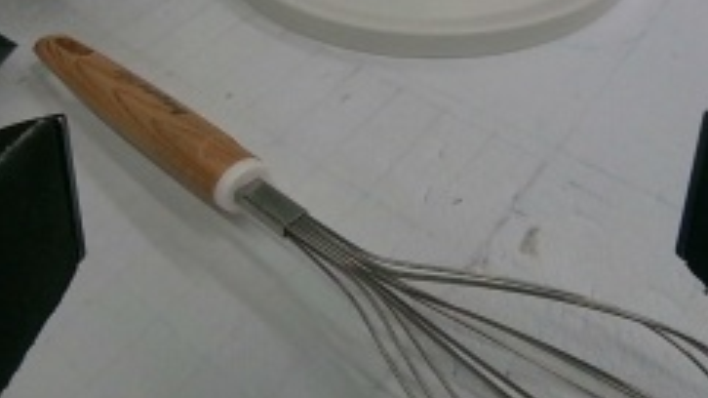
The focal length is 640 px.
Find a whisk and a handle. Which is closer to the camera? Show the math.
Whisk: pixel (501, 390), depth: about 16.1 cm
Handle: pixel (188, 147), depth: about 19.4 cm
Depths: 16.1 < 19.4
Closer: whisk
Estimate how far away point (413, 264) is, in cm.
18.6
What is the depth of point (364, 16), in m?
0.257
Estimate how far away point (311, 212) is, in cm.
20.4
